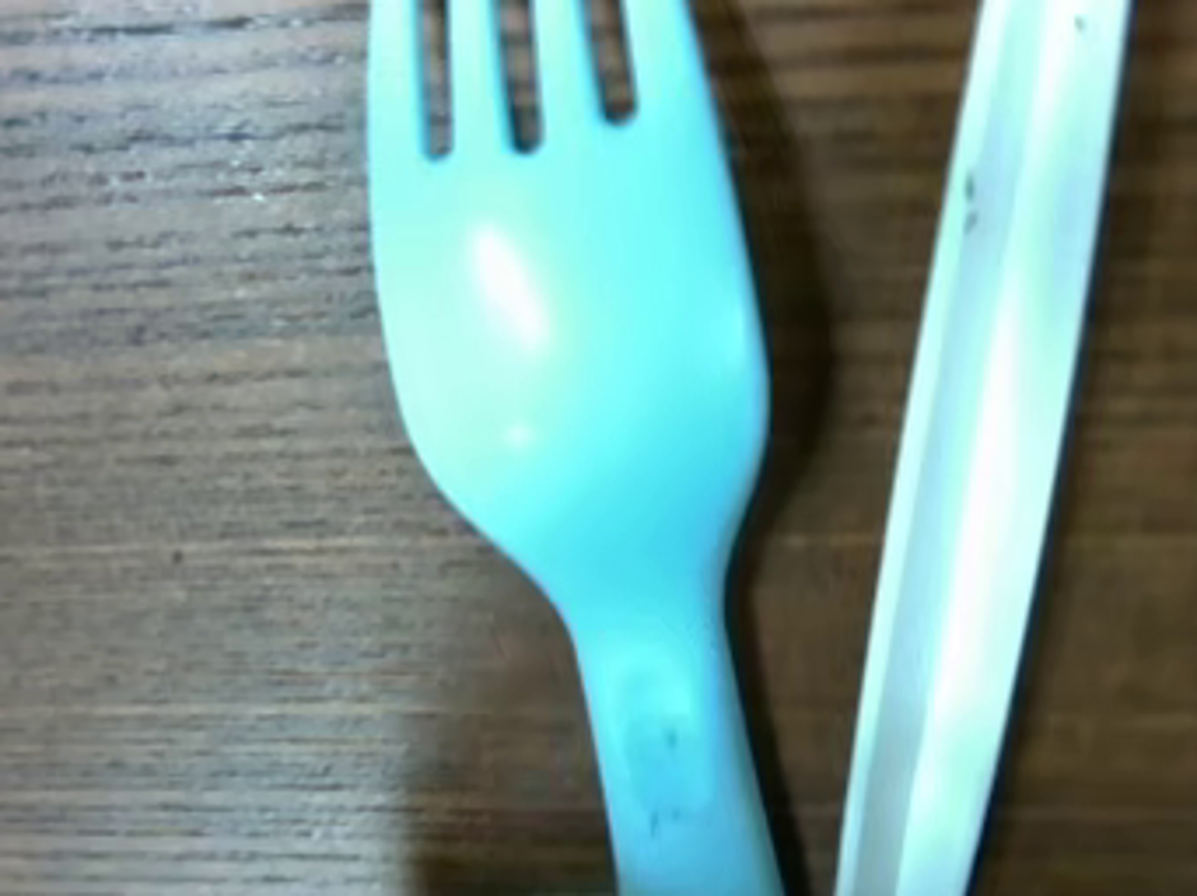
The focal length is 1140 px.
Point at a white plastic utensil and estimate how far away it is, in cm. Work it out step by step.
Pixel: (1009, 281)
Edge pixels: (896, 474), (1048, 499)
Apparent size = sqrt((1048 - 896)^2 + (499 - 474)^2) = 154 px
Actual size: about 1.1 cm
Depth = focal length * actual size / apparent size = 1140 * 1.1 / 154 = 8.1 cm
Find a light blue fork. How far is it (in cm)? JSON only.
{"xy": [572, 337], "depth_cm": 7.5}
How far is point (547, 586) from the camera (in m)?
0.085
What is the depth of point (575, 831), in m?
0.100
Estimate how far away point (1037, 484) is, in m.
0.083
